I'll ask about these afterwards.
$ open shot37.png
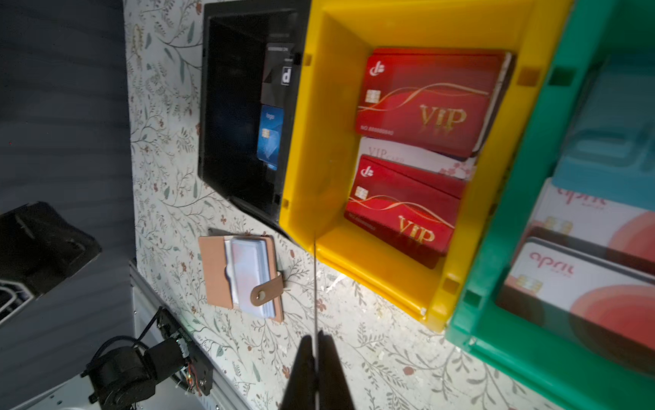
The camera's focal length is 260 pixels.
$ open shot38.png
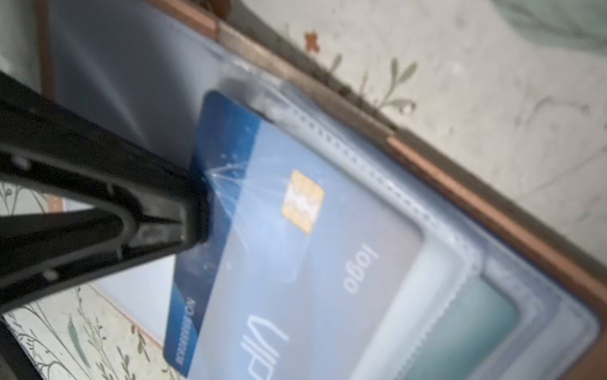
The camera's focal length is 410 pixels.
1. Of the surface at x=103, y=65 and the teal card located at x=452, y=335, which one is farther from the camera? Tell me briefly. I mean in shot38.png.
Looks like the surface at x=103, y=65.
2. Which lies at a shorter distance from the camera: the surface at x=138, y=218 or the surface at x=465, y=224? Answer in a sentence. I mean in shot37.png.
The surface at x=465, y=224 sits closer.
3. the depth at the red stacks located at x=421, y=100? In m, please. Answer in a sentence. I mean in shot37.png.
It's 0.179 m away.
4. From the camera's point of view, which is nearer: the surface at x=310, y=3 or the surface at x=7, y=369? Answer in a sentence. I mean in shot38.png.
That would be the surface at x=310, y=3.
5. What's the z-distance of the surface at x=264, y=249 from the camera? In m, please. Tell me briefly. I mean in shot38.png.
Roughly 0.098 m.
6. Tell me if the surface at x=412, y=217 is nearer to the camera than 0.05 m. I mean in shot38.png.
No
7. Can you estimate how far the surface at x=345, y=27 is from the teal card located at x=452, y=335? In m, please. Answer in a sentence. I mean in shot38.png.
They're about 0.059 m apart.
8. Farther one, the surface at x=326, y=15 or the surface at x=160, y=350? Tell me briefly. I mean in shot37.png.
The surface at x=160, y=350.
